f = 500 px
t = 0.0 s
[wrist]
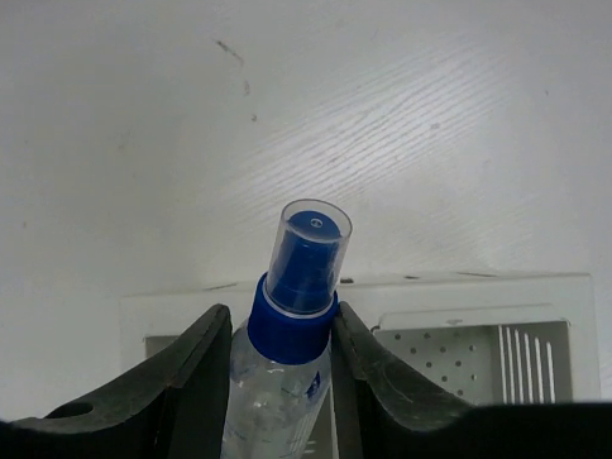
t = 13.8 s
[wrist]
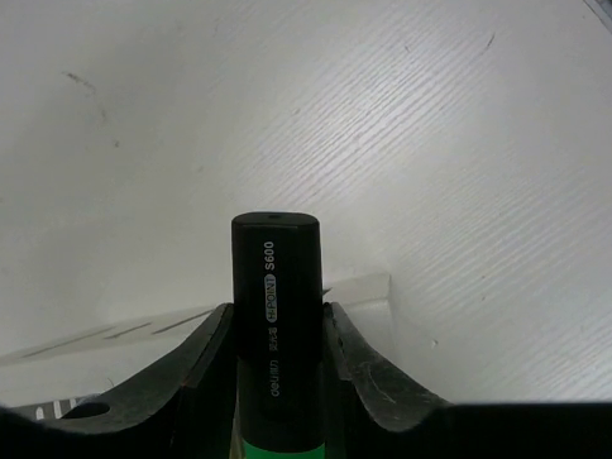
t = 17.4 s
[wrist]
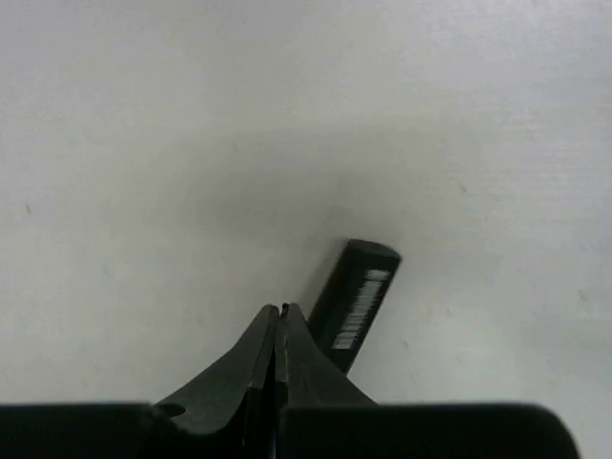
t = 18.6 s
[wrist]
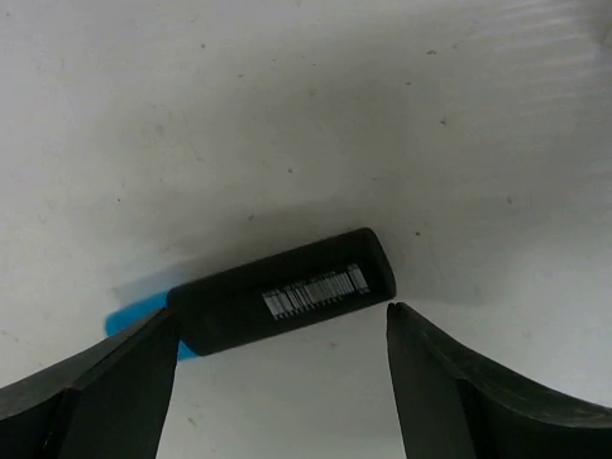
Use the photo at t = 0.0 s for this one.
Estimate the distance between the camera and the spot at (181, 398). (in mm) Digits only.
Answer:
85
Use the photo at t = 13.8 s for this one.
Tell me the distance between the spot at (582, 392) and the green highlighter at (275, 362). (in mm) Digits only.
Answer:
218
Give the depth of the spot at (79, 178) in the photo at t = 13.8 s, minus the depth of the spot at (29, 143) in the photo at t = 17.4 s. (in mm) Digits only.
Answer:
132
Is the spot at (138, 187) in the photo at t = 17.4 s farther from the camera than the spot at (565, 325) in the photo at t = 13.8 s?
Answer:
Nope
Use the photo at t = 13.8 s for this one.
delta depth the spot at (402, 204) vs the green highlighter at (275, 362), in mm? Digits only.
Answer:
153
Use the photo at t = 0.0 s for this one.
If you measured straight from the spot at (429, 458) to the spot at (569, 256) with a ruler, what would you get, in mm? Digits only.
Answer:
309
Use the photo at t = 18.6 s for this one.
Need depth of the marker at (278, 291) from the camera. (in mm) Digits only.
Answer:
155
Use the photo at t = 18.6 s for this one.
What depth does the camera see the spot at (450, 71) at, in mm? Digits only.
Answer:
123
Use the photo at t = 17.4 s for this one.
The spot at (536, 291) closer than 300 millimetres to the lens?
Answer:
Yep
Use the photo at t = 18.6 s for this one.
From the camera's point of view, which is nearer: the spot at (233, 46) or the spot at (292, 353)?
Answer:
spot at (233, 46)
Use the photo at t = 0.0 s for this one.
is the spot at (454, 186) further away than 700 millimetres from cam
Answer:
Nope
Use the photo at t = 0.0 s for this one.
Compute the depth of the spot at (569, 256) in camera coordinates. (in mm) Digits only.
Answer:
313
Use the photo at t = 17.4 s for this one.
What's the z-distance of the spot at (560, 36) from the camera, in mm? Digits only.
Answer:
147
